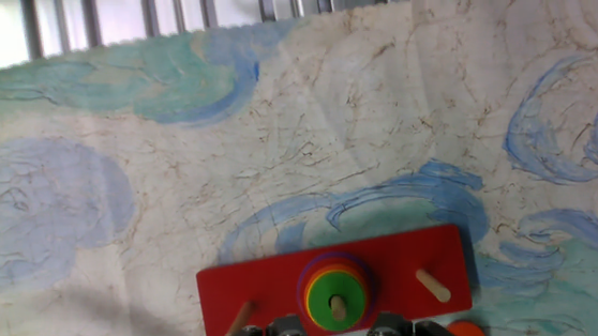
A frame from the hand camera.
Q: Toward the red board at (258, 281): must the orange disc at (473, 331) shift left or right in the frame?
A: Left.
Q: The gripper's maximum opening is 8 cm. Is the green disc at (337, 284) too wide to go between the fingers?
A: No.
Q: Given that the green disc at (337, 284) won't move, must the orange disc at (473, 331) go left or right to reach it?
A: Left.
